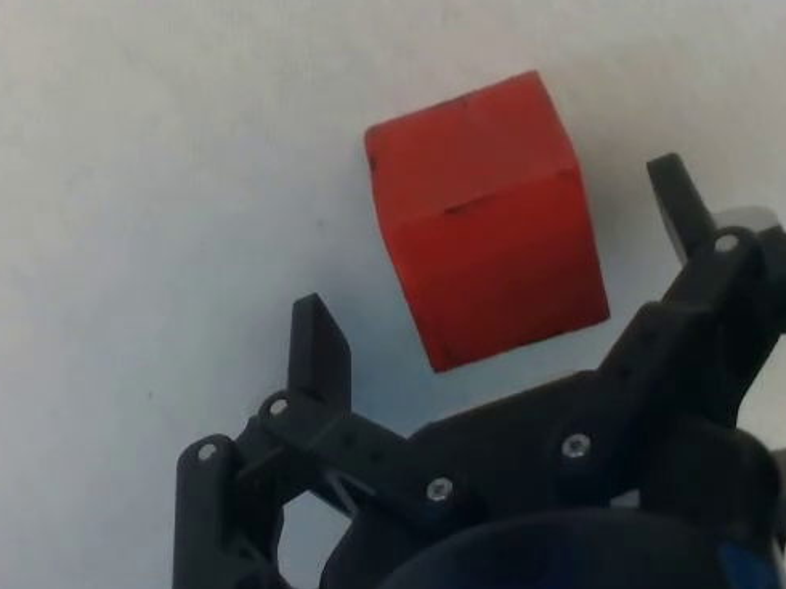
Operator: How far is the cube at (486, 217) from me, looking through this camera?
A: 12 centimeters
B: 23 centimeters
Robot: B
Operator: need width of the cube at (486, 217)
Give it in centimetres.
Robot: 5 centimeters
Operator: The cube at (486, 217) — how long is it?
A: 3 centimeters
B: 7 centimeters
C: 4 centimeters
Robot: B
